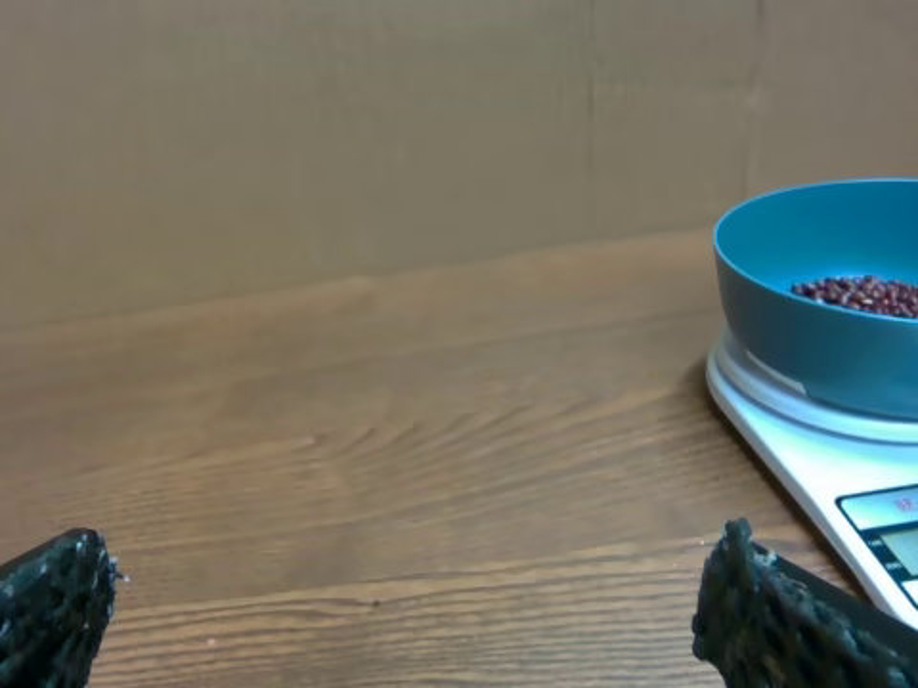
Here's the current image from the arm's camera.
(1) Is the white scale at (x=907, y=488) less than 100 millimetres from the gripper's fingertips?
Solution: no
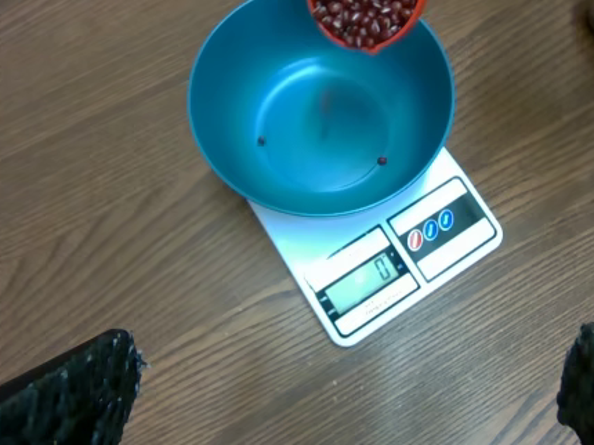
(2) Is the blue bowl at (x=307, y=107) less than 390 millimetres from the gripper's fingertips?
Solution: yes
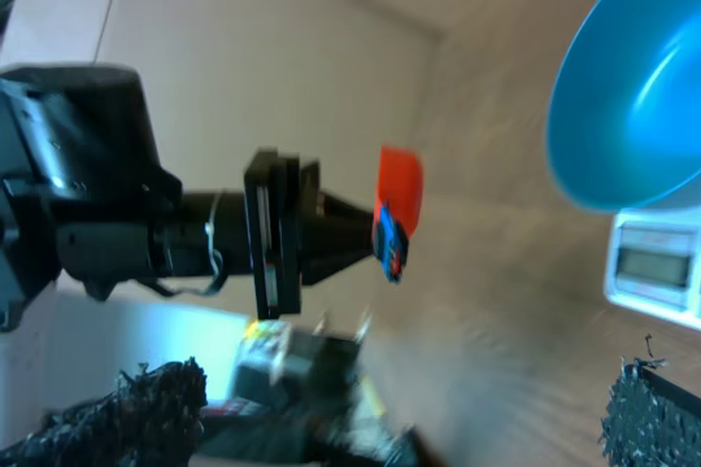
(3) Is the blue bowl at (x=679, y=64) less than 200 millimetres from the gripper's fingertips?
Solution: no
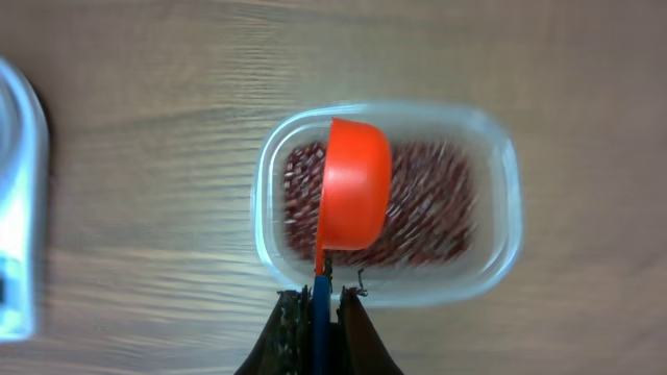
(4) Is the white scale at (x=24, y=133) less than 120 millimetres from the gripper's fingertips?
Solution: no
